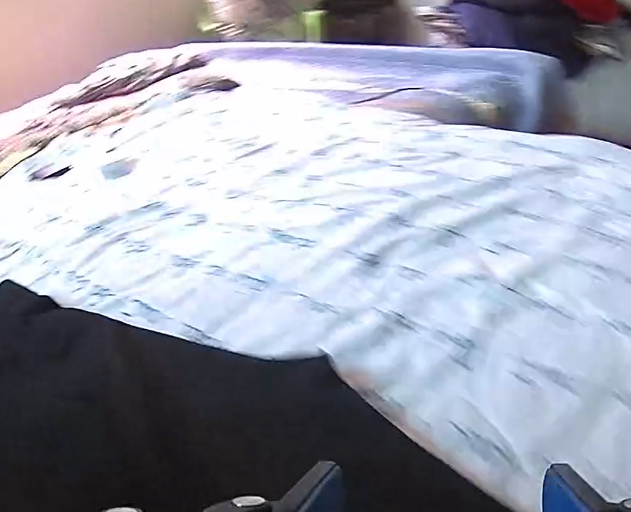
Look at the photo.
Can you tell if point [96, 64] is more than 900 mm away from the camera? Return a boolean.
True

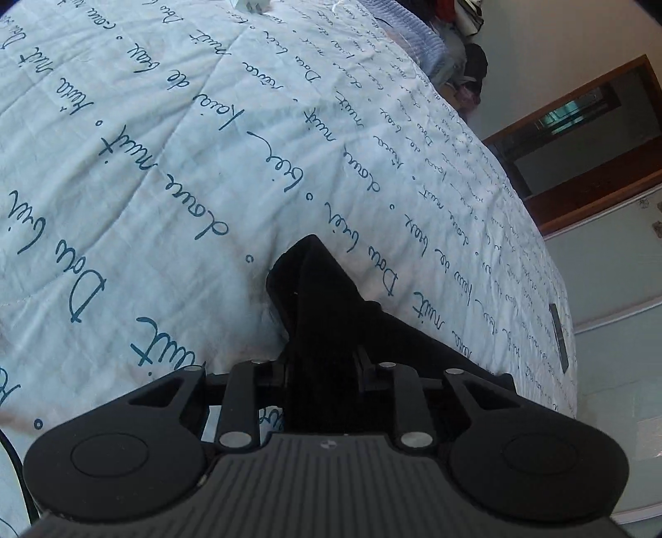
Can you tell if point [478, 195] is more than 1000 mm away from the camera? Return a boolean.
False

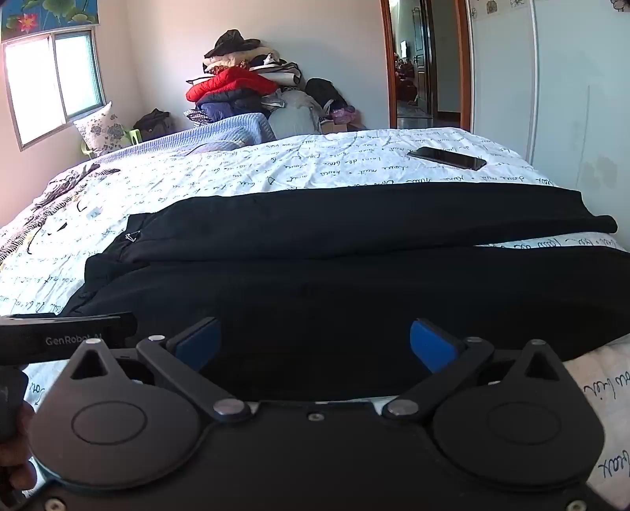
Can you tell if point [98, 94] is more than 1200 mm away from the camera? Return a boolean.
True

